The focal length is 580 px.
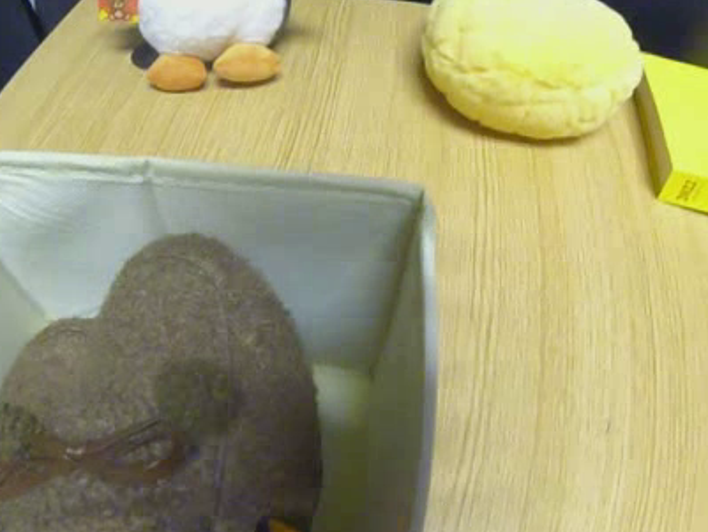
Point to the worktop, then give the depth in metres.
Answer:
(661, 433), 0.311 metres

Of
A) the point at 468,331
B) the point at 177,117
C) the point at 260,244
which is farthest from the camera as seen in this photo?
the point at 177,117

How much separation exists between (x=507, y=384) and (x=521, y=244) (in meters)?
0.11

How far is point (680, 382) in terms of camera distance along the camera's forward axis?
329 millimetres

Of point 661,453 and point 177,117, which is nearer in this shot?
point 661,453

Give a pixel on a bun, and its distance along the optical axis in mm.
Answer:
(528, 48), 361 mm

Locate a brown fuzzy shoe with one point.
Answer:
(149, 419)

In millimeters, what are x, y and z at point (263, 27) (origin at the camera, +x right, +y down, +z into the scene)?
(-63, -224, 434)

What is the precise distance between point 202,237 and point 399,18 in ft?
1.45

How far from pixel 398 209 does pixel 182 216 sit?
7.7 centimetres

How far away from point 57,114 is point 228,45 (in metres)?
0.17

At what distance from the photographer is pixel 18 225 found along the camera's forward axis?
21.2 cm

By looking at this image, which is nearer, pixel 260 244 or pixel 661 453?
pixel 260 244

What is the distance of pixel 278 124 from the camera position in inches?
17.23

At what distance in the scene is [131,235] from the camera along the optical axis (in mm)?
214

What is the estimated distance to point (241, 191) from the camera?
186mm

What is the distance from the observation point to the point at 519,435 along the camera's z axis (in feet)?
1.02

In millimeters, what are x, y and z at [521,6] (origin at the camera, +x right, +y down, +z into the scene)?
(130, -210, 367)

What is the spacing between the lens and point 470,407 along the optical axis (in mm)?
319

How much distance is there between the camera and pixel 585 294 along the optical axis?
0.36 m
